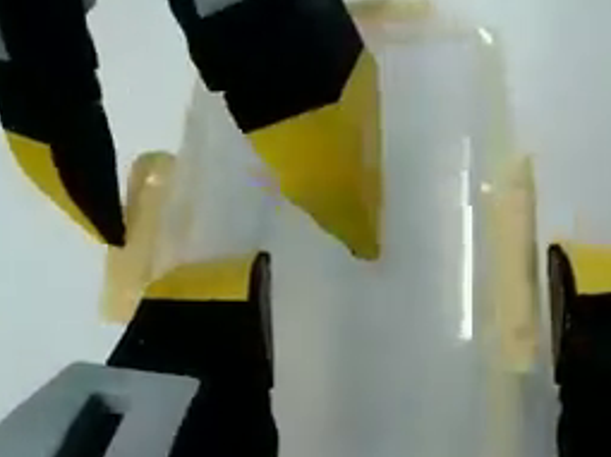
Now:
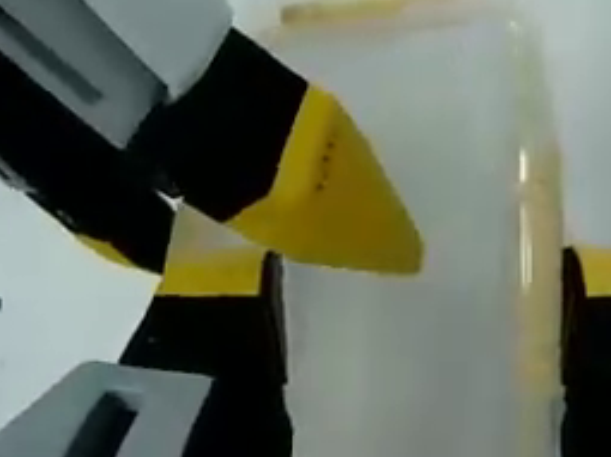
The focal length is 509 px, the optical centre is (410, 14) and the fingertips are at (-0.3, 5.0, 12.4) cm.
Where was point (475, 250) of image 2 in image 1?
[437, 248]
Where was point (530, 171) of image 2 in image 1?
[500, 175]
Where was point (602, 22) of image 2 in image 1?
[561, 46]
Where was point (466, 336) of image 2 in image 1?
[430, 327]
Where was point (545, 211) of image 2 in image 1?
[515, 212]
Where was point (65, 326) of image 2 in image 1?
[15, 322]
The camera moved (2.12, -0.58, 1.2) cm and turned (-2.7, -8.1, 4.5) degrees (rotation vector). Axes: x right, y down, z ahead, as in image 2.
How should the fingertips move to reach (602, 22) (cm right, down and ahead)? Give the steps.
Match in image 1: (561, 46)
Lens distortion: too large to triangulate
Estimated depth ≈ 21.3 cm
Right of the camera ≈ 8.4 cm
Down from the camera ≈ 0.3 cm
From the fingertips = (right, down, depth) - fingertips = (8.4, 0.3, 21.3) - (-0.3, 5.0, 12.4) = (8.7, -4.7, 8.9) cm
If I closed now, would that point be between the fingertips? no
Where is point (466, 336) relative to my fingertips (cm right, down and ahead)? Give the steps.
Match in image 1: (430, 327)
Lens distortion: significant, but it mostly cancels in the depth
Without the rotation = (430, 327) rotated by (2.7, 8.1, -4.5) degrees = (525, 295)
Disparity in x = 525 - 466 = 59 px
Pixels from centre = 525 - 410 = 115 px
Depth = (focal length * move right - pixels from centre * move ahead) / disparity = (509 * 2.12 - 115 * 1.2) / 59 = (1079.08 - 138) / 59 = 941.08 / 59 = 16.0 cm
Right of the camera ≈ 2.0 cm
Down from the camera ≈ 11.9 cm
From the fingertips = (right, down, depth) - fingertips = (2.0, 11.9, 16.0) - (-0.3, 5.0, 12.4) = (2.3, 6.9, 3.6) cm
If I closed now, would that point be between the fingertips? no
